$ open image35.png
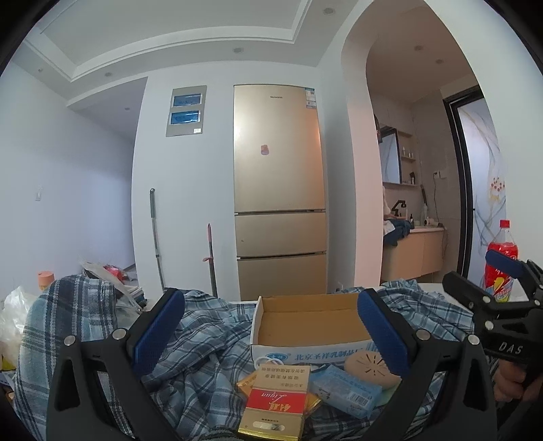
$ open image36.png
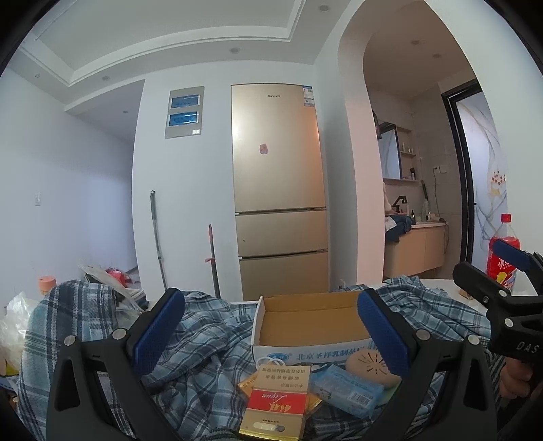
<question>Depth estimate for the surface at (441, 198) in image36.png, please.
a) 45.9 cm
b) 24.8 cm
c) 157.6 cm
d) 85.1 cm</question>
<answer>c</answer>
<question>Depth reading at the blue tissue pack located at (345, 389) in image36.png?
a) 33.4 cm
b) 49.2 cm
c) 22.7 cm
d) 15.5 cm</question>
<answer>d</answer>
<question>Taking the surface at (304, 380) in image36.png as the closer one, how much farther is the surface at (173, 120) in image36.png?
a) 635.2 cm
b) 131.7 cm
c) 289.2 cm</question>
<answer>b</answer>
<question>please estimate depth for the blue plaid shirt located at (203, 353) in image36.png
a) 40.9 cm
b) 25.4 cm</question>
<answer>b</answer>
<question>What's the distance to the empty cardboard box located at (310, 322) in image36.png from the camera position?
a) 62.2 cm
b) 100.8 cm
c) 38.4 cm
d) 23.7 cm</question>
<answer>c</answer>
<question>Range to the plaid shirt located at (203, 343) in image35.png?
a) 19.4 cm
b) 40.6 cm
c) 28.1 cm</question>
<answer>c</answer>
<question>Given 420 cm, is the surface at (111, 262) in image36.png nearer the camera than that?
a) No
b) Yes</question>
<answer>b</answer>
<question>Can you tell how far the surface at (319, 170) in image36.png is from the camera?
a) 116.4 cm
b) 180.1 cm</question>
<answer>a</answer>
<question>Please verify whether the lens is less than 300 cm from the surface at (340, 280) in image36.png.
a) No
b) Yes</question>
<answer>b</answer>
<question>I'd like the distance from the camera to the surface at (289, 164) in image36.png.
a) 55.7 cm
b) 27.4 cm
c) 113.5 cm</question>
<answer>c</answer>
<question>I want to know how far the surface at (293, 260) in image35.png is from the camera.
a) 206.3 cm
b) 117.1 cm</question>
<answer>b</answer>
